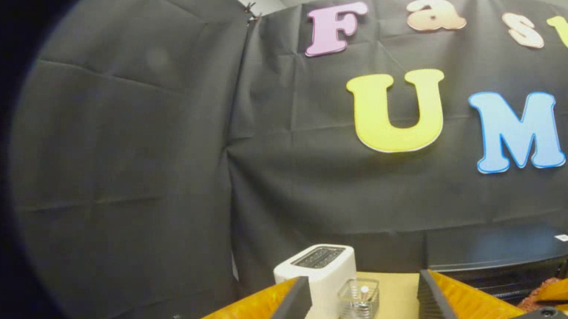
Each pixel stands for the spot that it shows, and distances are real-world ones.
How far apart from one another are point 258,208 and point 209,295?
43.7 centimetres

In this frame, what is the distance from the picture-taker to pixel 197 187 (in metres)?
0.816

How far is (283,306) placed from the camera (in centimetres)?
10.1

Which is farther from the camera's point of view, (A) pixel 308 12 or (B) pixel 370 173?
(A) pixel 308 12

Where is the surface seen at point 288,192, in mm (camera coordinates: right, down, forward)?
(12, 135, 857)

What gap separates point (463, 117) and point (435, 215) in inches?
15.18

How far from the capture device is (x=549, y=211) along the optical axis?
0.373 m

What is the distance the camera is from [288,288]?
0.125 metres

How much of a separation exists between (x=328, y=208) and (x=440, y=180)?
1.283ft

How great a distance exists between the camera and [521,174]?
45.8 cm

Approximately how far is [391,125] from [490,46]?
571mm

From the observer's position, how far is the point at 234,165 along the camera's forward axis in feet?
3.195

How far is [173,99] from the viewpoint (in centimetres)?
81.3

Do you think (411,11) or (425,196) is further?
(411,11)

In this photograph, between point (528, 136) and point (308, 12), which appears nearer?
point (528, 136)

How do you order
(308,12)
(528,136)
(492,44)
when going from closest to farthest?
(528,136) → (492,44) → (308,12)

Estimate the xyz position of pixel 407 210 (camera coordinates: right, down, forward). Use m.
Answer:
(0.379, 0.186, 0.651)

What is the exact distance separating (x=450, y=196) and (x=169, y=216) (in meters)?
0.912

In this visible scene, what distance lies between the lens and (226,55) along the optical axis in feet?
3.411

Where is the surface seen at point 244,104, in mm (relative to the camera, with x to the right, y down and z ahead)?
(-183, -267, 1001)

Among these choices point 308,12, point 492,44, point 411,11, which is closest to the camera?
point 492,44

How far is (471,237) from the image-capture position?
0.371m

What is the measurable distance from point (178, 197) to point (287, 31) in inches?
38.38
